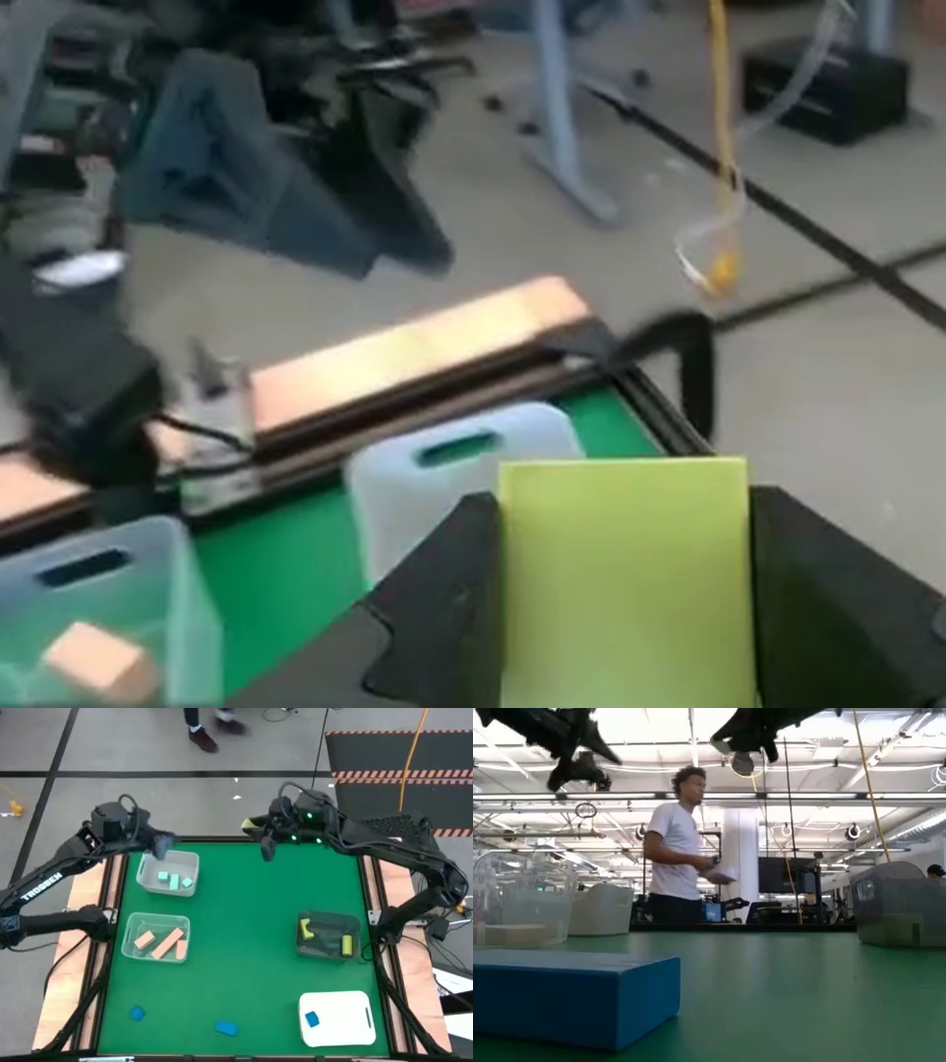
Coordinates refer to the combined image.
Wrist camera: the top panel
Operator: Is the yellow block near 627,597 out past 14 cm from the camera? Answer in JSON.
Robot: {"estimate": false}
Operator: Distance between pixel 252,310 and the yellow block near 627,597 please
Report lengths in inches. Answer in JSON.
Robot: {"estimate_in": 98.3}
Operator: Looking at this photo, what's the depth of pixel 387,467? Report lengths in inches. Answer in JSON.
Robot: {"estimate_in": 20.8}
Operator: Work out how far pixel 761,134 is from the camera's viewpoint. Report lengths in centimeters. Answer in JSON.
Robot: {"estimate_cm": 279.0}
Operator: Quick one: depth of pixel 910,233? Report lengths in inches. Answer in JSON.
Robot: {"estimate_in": 85.6}
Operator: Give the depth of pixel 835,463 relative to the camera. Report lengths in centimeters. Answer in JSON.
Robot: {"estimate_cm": 161.5}
